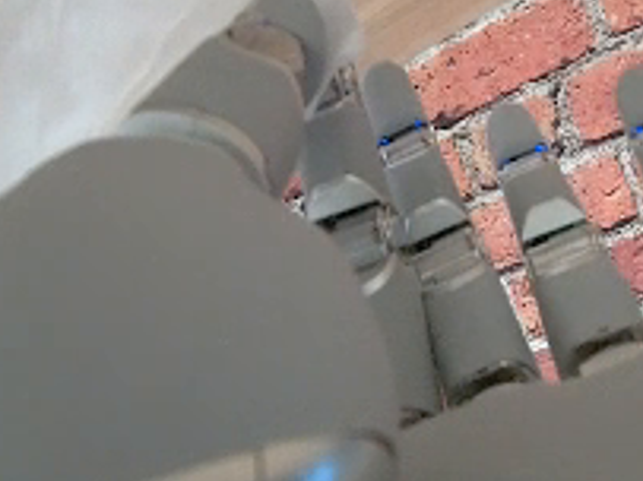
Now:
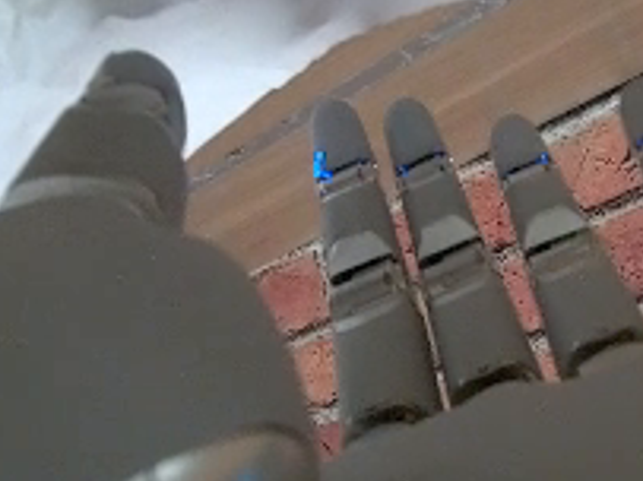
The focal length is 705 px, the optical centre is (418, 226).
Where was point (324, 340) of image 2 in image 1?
hidden
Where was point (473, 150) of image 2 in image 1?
out of view
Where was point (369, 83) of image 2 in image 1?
out of view
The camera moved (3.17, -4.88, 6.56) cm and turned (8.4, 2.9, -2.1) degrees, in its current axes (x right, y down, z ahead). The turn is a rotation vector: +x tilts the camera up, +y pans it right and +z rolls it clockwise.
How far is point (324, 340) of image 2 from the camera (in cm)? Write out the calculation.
In image 1: hidden, so can't triangulate
Estimated depth ≈ 62.5 cm
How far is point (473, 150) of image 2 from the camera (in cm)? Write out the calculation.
In image 1: out of view, so can't triangulate
Estimated depth ≈ 51.8 cm
